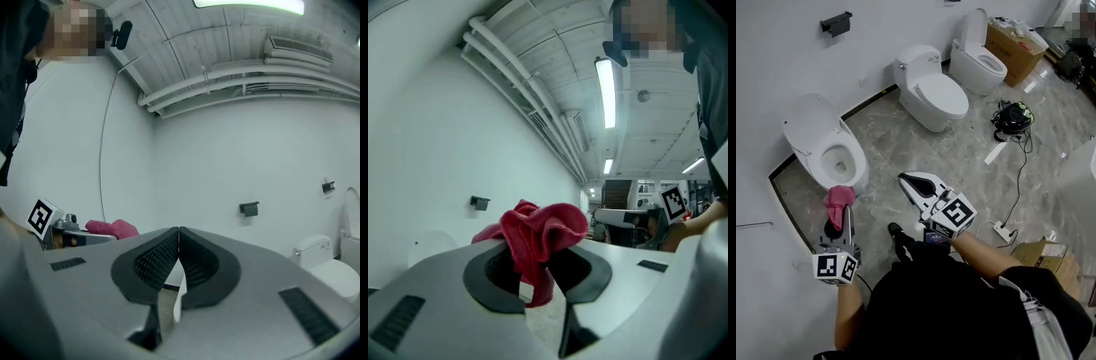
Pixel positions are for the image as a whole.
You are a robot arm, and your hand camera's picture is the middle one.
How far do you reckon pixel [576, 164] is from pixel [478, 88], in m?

2.862 metres

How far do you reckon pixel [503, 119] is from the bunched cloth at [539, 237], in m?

1.536 metres

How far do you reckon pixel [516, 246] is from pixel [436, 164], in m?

1.029 metres

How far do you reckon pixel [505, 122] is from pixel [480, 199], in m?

1.030 metres

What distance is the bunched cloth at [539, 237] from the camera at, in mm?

83 millimetres

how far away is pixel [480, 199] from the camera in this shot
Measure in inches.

34.8 inches

